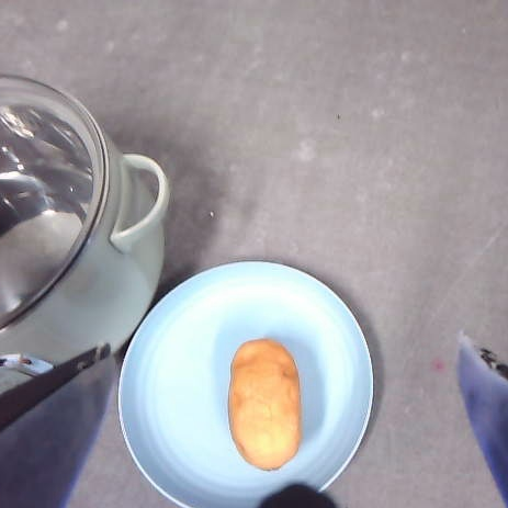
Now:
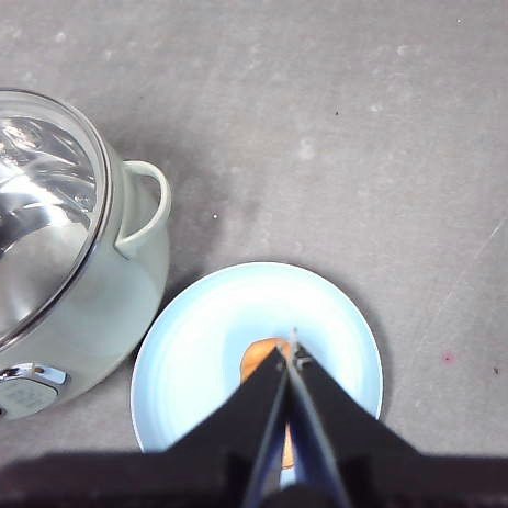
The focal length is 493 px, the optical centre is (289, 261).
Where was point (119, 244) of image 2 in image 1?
[114, 237]
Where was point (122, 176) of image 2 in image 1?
[120, 169]
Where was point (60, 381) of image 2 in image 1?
[47, 373]
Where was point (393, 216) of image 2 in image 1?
[390, 222]
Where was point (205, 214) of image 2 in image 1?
[202, 211]
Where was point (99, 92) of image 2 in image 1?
[99, 84]
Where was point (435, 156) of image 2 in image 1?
[434, 163]
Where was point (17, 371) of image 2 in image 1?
[4, 361]
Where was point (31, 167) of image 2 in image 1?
[28, 155]
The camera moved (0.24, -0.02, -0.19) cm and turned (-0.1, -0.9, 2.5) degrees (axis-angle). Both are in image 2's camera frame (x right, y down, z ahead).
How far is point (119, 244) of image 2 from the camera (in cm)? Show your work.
In image 1: (114, 237)
Lens distortion: small
Without the rotation = (114, 237) rotated by (0.1, 0.9, -2.5) degrees = (122, 244)
Disparity in x = 122 - 119 = 3 px, too small to triangulate
Estimated depth ≈ 33.2 cm
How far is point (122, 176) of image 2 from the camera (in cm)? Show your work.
In image 1: (120, 169)
Lens distortion: small
Without the rotation = (120, 169) rotated by (0.1, 0.9, -2.5) degrees = (125, 176)
Disparity in x = 125 - 122 = 3 px, too small to triangulate
Estimated depth ≈ 35.1 cm
